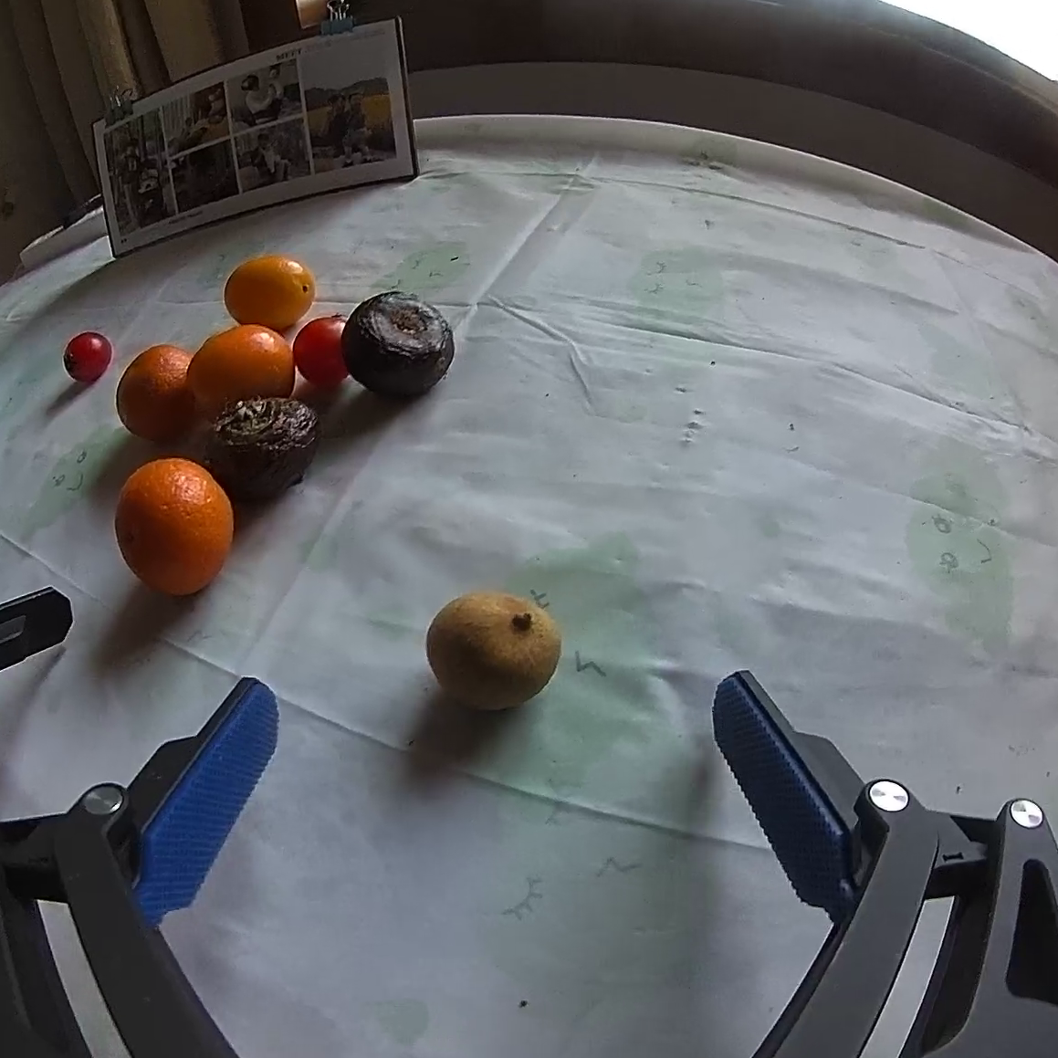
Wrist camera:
(1) To bring the small tan fruit at (x=492, y=646) into the middle of the view after focusing on the red tomato at (x=319, y=341), should I tell the operator to pan left or right?
Solution: right
(2) Between the claim that the red tomato at (x=319, y=341) is further left than the small tan fruit at (x=492, y=646) and the claim that the small tan fruit at (x=492, y=646) is further left than the red tomato at (x=319, y=341), which is correct, the second claim or the first claim?
Solution: the first claim
(3) Does `assert z(the small tan fruit at (x=492, y=646)) <= z(the red tomato at (x=319, y=341))` pass, with z the distance along the camera's optical axis?
Solution: yes
